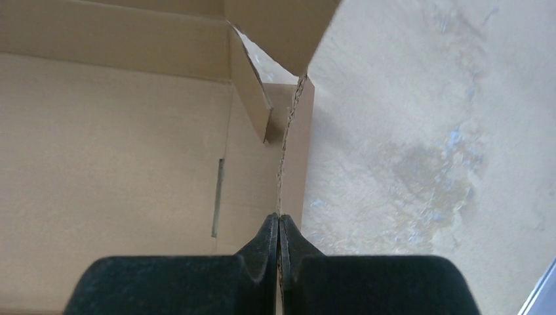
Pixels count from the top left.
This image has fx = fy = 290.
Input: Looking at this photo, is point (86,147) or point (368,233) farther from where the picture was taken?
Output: point (368,233)
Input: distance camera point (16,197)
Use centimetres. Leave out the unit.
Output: 19.6
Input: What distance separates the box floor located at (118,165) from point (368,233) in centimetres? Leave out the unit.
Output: 20.4
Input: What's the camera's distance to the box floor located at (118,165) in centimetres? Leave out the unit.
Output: 20.6
